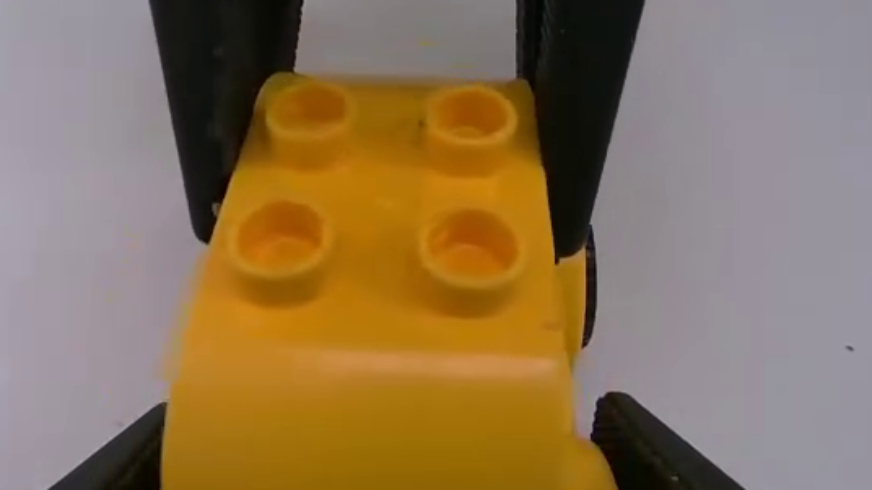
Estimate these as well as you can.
sideways offset of the yellow car located at (365, 458) from fingertips (centimetres; use signs: + is right) = -0.2
